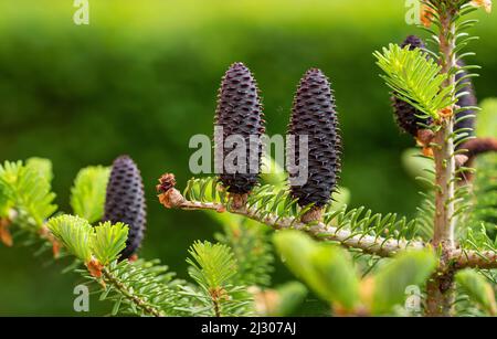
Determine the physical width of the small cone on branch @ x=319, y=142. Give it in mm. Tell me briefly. I'd estimate 24 millimeters.
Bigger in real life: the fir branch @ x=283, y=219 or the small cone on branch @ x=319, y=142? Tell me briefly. The fir branch, by longest dimension.
